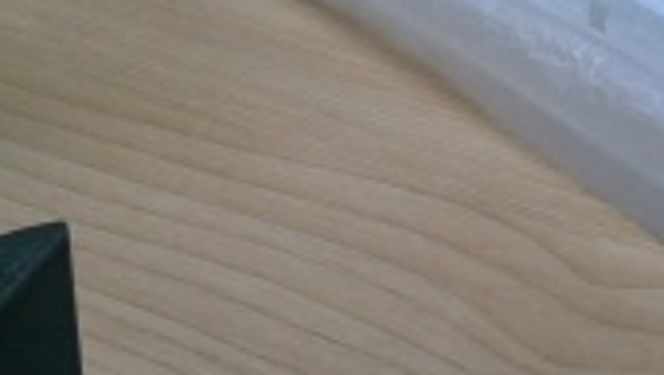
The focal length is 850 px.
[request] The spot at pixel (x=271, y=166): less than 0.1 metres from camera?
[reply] no
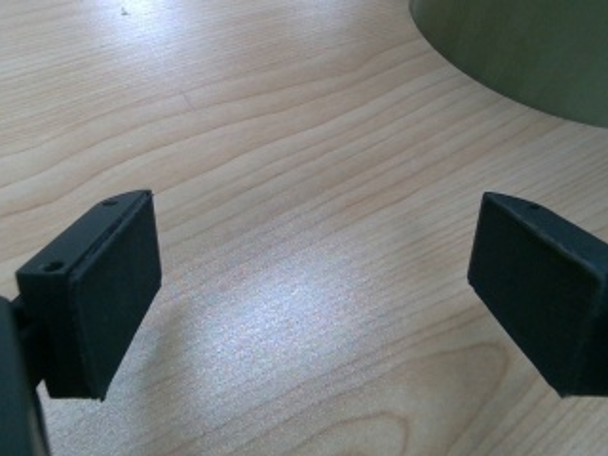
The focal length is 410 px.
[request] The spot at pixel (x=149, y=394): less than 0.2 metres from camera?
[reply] yes
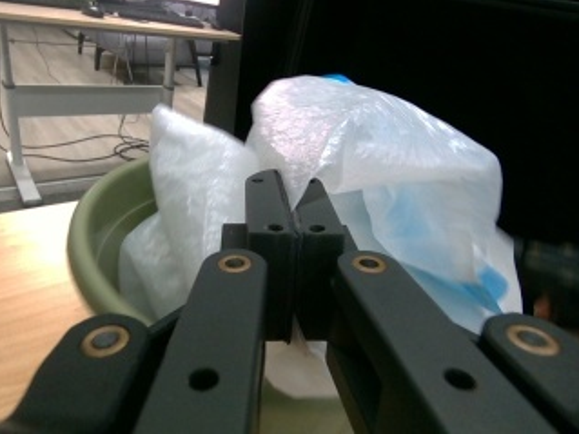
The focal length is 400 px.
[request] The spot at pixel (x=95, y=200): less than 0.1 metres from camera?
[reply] no
